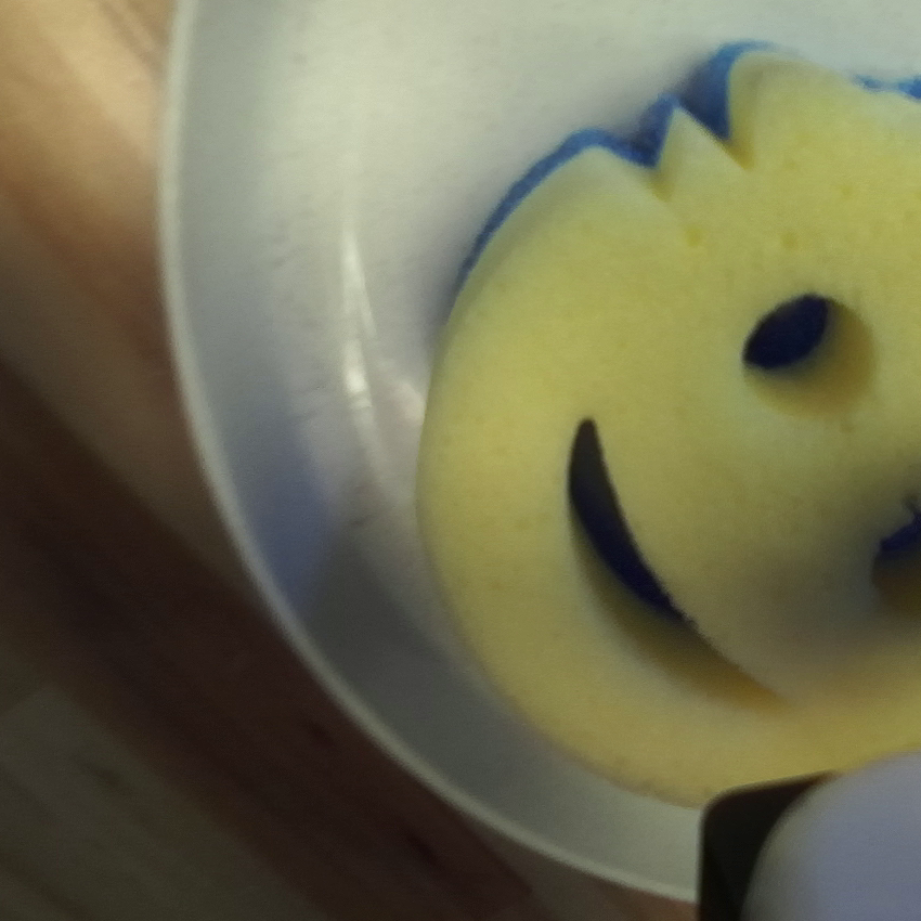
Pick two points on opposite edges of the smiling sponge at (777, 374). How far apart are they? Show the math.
Physical size ≈ 10.2 cm
Edges: (603, 772), (901, 93)
Size in the image = sqrt((901 - 603)^2 + (772 - 93)^2) = 742 px
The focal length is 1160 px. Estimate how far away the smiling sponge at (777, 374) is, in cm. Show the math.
Distance = focal length * physical size / size in the image = 1160 * 10.2 / 742 = 15.9 cm
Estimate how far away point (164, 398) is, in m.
0.177
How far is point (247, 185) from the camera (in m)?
0.154
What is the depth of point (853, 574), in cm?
16.1
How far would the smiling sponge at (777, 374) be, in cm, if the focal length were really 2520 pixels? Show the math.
Distance = focal length * physical size / size in the image = 2520 * 10.2 / 742 = 34.6 cm
